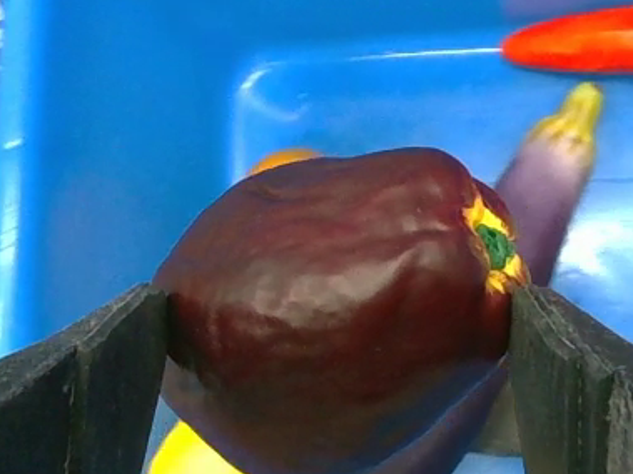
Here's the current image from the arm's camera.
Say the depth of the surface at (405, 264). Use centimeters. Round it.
13 cm

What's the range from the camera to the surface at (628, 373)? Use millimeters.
92 mm

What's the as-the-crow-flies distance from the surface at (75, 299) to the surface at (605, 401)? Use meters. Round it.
0.22 m

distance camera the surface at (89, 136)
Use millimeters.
279 mm

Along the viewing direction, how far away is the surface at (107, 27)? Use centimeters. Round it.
29 cm

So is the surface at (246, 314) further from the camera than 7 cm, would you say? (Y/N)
Y

